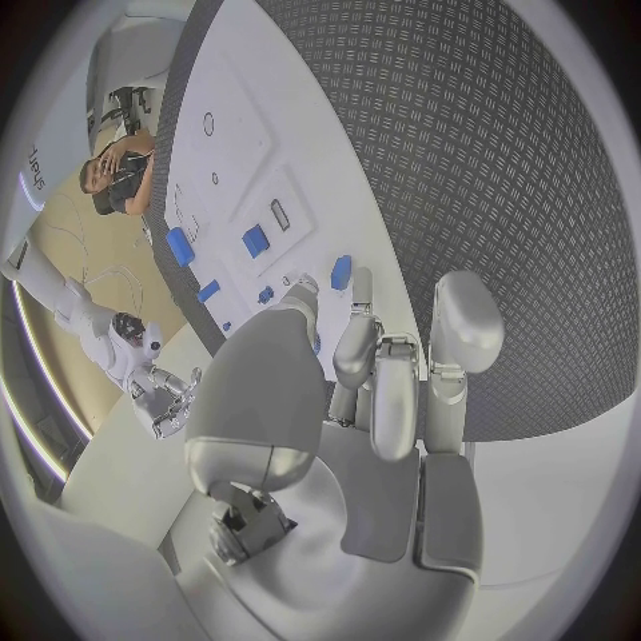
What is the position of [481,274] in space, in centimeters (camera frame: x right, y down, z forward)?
(12.2, -2.9, 10.7)

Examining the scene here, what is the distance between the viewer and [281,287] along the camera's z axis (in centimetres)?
20.9

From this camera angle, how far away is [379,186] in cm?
11.4

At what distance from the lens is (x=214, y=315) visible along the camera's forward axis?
34.0cm

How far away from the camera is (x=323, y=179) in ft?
0.410

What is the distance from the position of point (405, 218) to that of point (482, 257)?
0.062 m

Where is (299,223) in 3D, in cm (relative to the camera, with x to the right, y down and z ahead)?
(-2.1, -6.8, 14.7)

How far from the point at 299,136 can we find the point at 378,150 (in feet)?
0.203

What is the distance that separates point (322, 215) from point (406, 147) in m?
0.078

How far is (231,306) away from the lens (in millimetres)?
283

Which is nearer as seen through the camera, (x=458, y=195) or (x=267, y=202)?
(x=458, y=195)

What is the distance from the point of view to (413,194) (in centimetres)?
10.5

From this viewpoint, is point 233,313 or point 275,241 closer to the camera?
point 275,241

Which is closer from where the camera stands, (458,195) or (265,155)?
(458,195)

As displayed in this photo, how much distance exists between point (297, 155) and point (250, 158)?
0.050m

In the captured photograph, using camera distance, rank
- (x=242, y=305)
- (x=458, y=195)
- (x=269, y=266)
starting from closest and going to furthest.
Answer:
(x=458, y=195), (x=269, y=266), (x=242, y=305)

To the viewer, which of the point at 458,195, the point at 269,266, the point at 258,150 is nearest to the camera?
the point at 458,195

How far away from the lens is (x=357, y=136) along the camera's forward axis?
10.2 cm

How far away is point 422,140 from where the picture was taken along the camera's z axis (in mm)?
84

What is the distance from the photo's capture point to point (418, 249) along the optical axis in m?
0.123

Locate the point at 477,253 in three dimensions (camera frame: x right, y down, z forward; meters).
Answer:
(0.110, -0.039, 0.098)

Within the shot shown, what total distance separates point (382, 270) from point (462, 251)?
0.213 ft

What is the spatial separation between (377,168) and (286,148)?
2.96 inches
